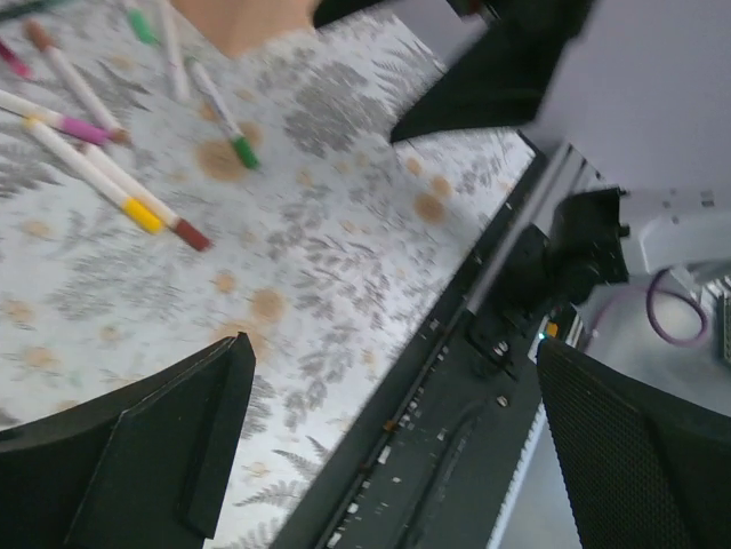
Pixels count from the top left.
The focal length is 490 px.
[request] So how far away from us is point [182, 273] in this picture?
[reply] 39.3 cm.
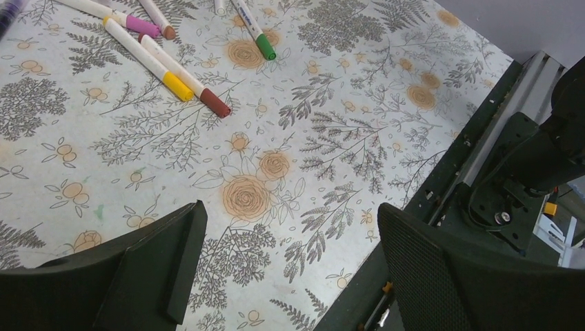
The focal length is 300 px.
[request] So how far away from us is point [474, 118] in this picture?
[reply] 38.3 cm.
